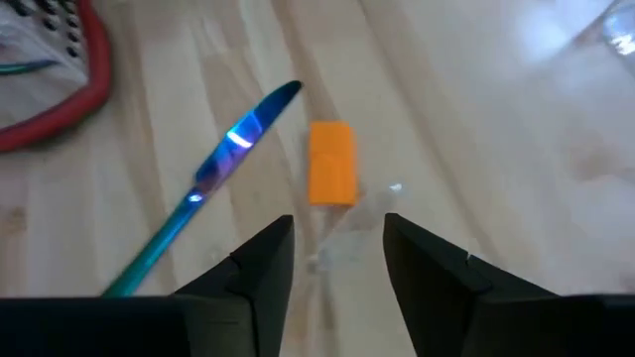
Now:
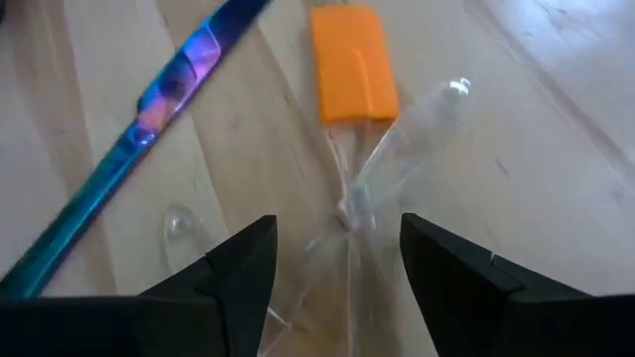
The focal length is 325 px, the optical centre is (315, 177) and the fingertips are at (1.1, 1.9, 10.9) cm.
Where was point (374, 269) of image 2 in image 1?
[329, 300]
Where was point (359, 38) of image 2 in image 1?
[339, 147]
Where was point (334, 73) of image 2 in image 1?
[319, 173]
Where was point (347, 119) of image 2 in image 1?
[324, 204]
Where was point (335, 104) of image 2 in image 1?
[317, 195]
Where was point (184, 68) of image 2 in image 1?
[225, 152]
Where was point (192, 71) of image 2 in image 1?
[231, 155]
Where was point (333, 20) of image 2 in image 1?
[323, 135]
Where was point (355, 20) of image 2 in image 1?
[337, 136]
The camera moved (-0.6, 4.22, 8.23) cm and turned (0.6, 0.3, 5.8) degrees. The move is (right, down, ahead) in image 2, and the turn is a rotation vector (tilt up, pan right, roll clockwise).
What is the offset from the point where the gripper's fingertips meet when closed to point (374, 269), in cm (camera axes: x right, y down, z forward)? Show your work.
In image 1: (329, 300)
Lens distortion: small
With the camera's turn undone = (329, 300) rotated by (-0.6, -0.3, -5.8) degrees = (340, 302)
Disparity in x = 340 - 374 = -34 px
Pixels from centre = 340 - 315 = 25 px
Depth = (focal length * move right - pixels from centre * move ahead) / disparity = (325 * (-0.6) - 25 * 8.23) / (-34) = (-195 - 205.75) / (-34) = -400.75 / (-34) = 11.8 cm
Right of the camera = (x - centre x) * depth / focal length = (374 - 315) * 11.8 / 325 = 2.1 cm
Down from the camera = (y - centre y) * depth / focal length = (269 - 177) * 11.8 / 325 = 3.3 cm
Offset = (right, down, depth) - fingertips = (2.1, 3.3, 11.8) - (1.1, 1.9, 10.9) = (1.0, 1.4, 0.9) cm
Would closing now pinch that exact spot? maybe
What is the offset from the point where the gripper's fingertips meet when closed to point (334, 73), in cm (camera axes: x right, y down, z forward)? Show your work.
In image 1: (319, 173)
Lens distortion: small
With the camera's turn undone = (319, 173) rotated by (-0.6, -0.3, -5.8) degrees = (317, 176)
Disparity in y = 176 - 73 = 103 px
Pixels from centre = 176 - 177 = -1 px
Depth = (focal length * move down - pixels from centre * move ahead) / disparity = (325 * 4.22 - (-1) * 8.23) / 103 = (1371.5 - (-8.23)) / 103 = 1379.73 / 103 = 13.4 cm
Right of the camera = (x - centre x) * depth / focal length = (334 - 315) * 13.4 / 325 = 0.8 cm
Down from the camera = (y - centre y) * depth / focal length = (73 - 177) * 13.4 / 325 = -4.3 cm
Offset = (right, down, depth) - fingertips = (0.8, -4.3, 13.4) - (1.1, 1.9, 10.9) = (-0.3, -6.2, 2.5) cm
Would closing now pinch that exact spot? no
